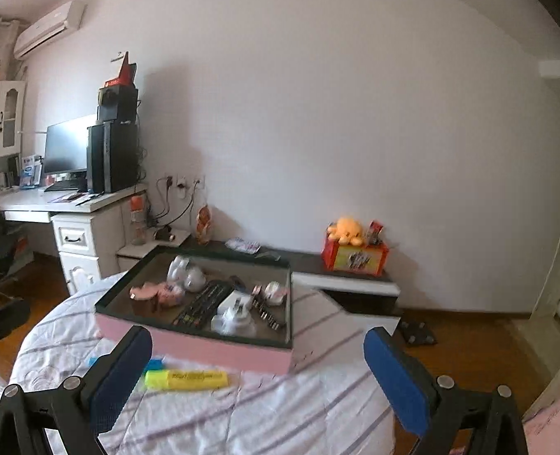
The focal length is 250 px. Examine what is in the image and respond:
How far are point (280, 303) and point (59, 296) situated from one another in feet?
5.576

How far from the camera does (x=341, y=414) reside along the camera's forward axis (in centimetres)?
23.0

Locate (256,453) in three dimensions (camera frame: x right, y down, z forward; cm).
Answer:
(-1.7, 21.8, 17.3)

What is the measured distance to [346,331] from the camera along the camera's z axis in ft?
1.255

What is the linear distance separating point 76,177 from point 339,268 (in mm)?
1718

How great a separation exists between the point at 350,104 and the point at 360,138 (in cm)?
19.4

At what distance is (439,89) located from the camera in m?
1.181

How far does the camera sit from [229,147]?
1316mm

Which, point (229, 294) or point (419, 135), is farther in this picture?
point (419, 135)

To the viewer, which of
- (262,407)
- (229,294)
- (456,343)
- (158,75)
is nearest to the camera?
(262,407)

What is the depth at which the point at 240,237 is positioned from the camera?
1462 mm

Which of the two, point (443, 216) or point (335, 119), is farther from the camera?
point (443, 216)

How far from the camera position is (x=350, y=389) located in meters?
0.267

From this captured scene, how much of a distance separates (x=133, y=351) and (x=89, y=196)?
1.256 meters

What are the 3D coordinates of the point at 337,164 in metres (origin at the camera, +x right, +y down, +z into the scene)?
(0.314, -0.347, 1.340)

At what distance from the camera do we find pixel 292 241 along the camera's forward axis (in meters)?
1.468

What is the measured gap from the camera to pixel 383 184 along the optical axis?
136.5 centimetres

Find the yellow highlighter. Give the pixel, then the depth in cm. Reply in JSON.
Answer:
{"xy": [187, 379], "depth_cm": 24.2}
